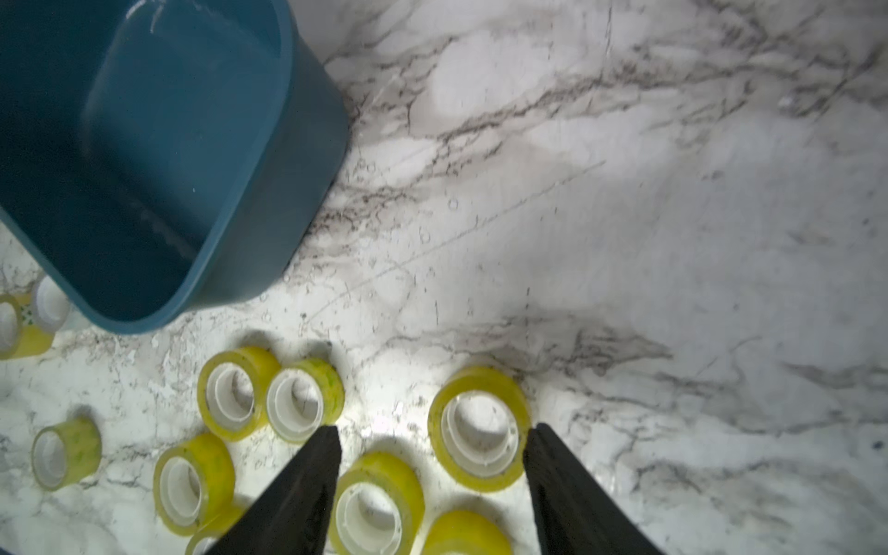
Q1. teleop check: sideways distance from claw to the tape roll near 479,455?
A1. Right: 2.2cm.

Q2. Gripper vs the tape roll near 479,455 in the camera picture: move up or move down to point straight at it?
A2. Down.

Q3. How far back from the lens is the tape roll near 479,455?
A3. 15.8cm.

